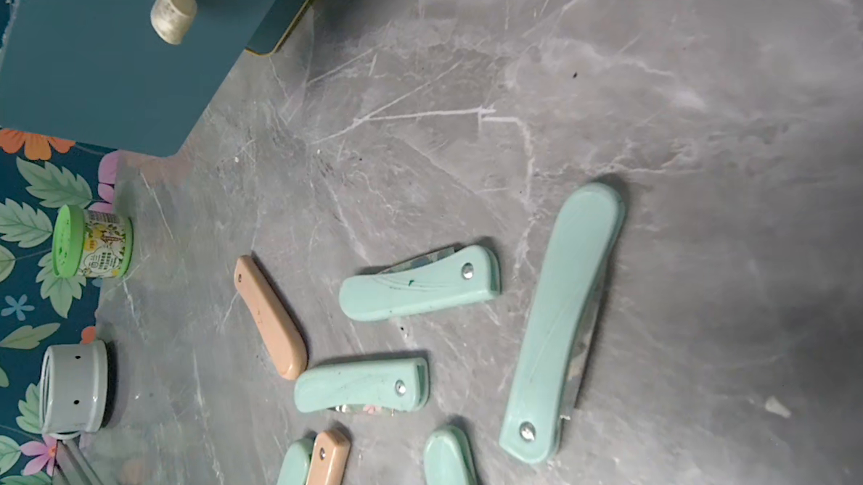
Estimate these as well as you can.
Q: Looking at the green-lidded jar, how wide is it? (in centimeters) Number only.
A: 8.1
